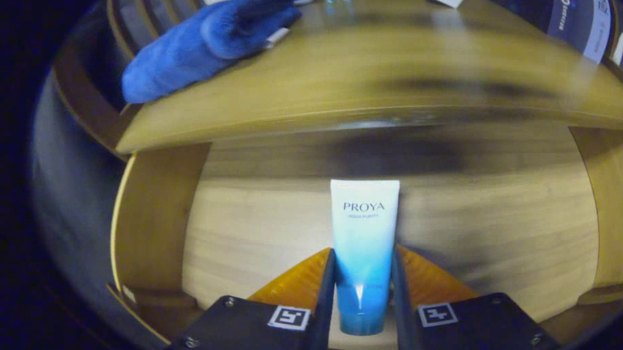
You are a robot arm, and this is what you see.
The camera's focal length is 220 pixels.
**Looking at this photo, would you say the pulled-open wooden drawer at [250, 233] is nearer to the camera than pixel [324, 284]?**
Nope.

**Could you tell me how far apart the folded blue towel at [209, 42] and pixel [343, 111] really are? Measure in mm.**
Roughly 110 mm.

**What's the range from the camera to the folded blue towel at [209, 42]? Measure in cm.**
Roughly 11.2 cm.

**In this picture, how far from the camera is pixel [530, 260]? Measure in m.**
Roughly 0.118 m.

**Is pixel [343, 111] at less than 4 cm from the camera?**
Nope.

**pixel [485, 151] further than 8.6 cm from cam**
Yep.

